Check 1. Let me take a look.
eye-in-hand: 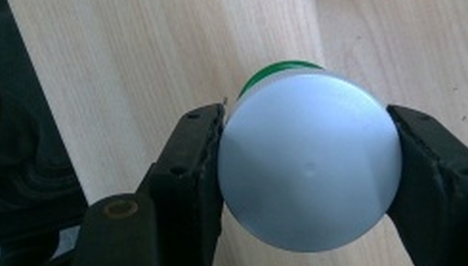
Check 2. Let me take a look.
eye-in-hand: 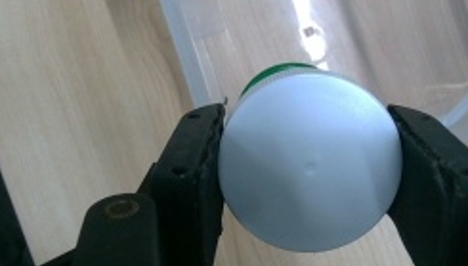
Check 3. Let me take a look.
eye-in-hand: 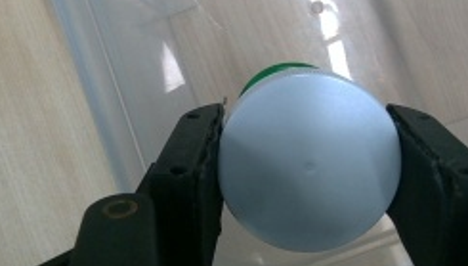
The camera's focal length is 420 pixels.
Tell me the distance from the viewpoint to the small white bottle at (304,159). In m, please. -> 0.086
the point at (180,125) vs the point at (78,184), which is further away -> point at (78,184)
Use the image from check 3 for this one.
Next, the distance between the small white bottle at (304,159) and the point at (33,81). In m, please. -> 0.161
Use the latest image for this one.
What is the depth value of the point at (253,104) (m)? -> 0.087
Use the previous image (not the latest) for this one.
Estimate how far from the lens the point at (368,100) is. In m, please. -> 0.086
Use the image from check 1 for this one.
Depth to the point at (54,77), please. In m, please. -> 0.189
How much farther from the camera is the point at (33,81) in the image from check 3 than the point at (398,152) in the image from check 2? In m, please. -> 0.114
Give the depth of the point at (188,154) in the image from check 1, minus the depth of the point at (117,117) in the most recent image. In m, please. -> -0.120
